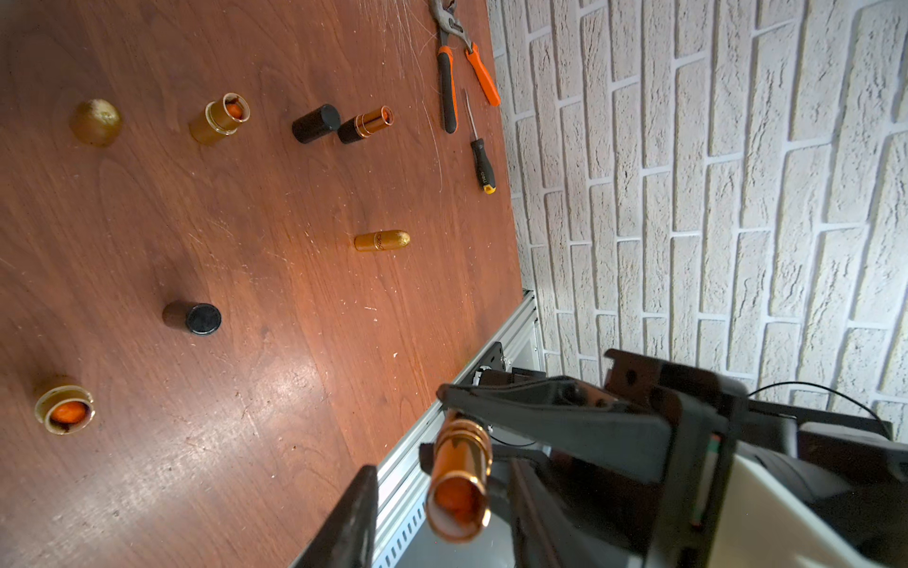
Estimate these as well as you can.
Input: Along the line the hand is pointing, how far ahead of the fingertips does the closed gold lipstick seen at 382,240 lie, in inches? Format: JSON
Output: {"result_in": 10.3}
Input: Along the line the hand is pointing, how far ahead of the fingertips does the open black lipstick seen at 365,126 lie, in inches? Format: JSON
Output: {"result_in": 11.4}
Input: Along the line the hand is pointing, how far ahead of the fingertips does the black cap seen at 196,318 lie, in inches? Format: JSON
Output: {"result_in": 4.4}
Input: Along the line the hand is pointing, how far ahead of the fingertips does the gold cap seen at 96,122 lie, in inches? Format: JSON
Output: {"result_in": 5.3}
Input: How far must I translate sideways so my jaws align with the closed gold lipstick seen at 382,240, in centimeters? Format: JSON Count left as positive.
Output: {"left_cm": 6.8}
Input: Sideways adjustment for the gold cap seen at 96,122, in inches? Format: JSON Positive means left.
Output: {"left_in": 7.6}
